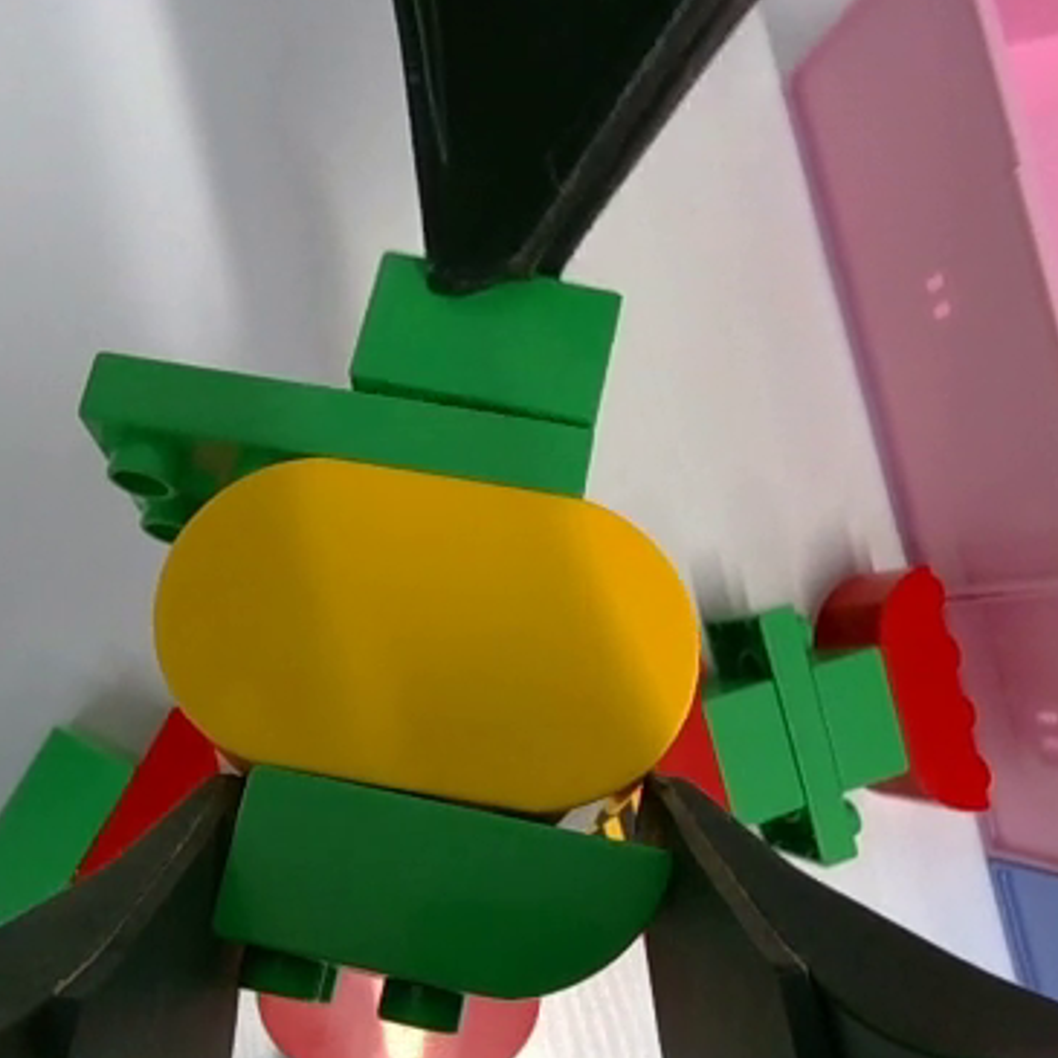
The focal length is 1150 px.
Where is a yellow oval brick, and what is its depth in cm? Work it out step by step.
Pixel: (476, 642)
Endpoints: (157, 590), (694, 680)
Size in pixels = √((694 - 157)² + (680 - 590)²) = 544 px
Physical size ≈ 6.0 cm
Depth = focal length × physical size / size in pixels = 1150 × 6.0 / 544 = 12.7 cm
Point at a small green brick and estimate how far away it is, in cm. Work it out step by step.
Pixel: (514, 349)
Endpoints: (365, 318), (608, 361)
Size in pixels = √((608 - 365)² + (361 - 318)²) = 247 px
Physical size ≈ 2.9 cm
Depth = focal length × physical size / size in pixels = 1150 × 2.9 / 247 = 13.5 cm
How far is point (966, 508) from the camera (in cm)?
28.3
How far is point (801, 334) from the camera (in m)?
0.306
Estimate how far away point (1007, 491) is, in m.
0.267
